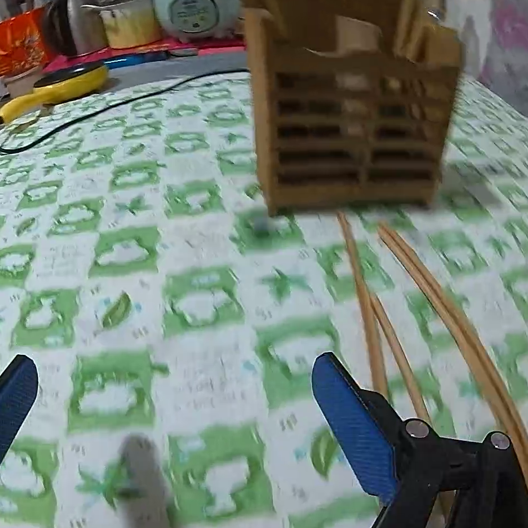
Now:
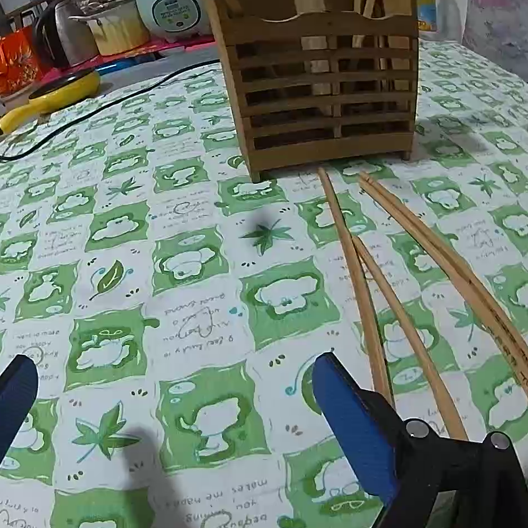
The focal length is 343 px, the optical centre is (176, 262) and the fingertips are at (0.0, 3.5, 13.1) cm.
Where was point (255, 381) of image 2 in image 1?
[265, 442]
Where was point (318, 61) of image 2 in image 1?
[355, 101]
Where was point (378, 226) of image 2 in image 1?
[395, 283]
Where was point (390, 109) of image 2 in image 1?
[417, 158]
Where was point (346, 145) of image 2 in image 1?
[368, 189]
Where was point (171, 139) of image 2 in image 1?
[184, 154]
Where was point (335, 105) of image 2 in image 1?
[365, 149]
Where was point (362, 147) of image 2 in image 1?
[383, 192]
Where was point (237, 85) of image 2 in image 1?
[271, 116]
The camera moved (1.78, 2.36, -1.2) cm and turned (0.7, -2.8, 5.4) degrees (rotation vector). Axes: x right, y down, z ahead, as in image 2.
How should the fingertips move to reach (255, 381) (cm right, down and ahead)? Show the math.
In image 1: (265, 442)
Lens distortion: too large to triangulate
Estimated depth ≈ 13.8 cm
Right of the camera ≈ 3.4 cm
Down from the camera ≈ 5.1 cm
From the fingertips = (right, down, depth) - fingertips = (3.4, 5.1, 13.8) - (0.0, 3.5, 13.1) = (3.4, 1.6, 0.7) cm
Would the fingertips close on that exact spot? maybe
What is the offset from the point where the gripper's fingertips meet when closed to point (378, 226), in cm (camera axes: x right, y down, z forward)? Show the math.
In image 1: (395, 283)
Lens distortion: too large to triangulate
Estimated depth ≈ 18.0 cm
Right of the camera ≈ 12.2 cm
Down from the camera ≈ -2.2 cm
From the fingertips = (right, down, depth) - fingertips = (12.2, -2.2, 18.0) - (0.0, 3.5, 13.1) = (12.2, -5.7, 4.9) cm
Would the fingertips close on that exact spot? no
